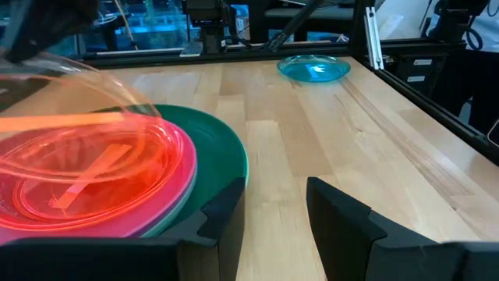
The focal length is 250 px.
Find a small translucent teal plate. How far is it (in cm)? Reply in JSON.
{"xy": [314, 69], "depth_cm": 54.4}
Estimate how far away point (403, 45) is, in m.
0.614
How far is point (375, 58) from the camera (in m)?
0.555
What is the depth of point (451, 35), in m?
0.612
